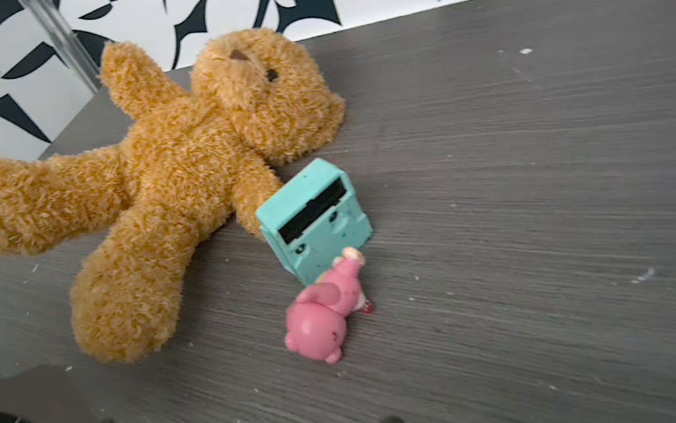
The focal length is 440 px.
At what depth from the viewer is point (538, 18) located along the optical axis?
427mm

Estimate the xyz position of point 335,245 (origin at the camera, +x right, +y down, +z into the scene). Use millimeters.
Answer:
(-5, 21, 304)

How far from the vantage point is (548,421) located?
8.84 inches

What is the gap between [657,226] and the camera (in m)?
0.27

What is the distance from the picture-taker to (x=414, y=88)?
0.42 m

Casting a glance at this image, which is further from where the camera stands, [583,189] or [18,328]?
[18,328]

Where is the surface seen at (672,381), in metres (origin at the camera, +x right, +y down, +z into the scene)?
(0.137, 0.066, 0.223)

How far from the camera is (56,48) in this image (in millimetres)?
749

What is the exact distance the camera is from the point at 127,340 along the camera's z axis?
0.25m

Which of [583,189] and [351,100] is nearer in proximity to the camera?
[583,189]

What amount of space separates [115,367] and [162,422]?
74mm

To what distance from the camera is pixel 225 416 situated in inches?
10.59

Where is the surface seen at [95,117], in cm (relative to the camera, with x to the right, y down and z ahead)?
(-41.6, -15.1, 68.3)

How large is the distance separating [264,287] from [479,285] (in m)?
0.14

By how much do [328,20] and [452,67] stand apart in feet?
0.79

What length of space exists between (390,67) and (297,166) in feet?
0.47

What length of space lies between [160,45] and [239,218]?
50.3 centimetres

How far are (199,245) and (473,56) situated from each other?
0.29 m

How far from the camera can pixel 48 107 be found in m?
0.74

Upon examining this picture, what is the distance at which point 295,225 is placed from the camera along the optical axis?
0.28 metres

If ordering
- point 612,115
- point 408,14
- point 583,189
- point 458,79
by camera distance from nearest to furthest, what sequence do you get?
1. point 583,189
2. point 612,115
3. point 458,79
4. point 408,14

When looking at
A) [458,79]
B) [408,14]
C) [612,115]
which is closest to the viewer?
[612,115]

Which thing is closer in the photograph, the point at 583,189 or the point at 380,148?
the point at 583,189
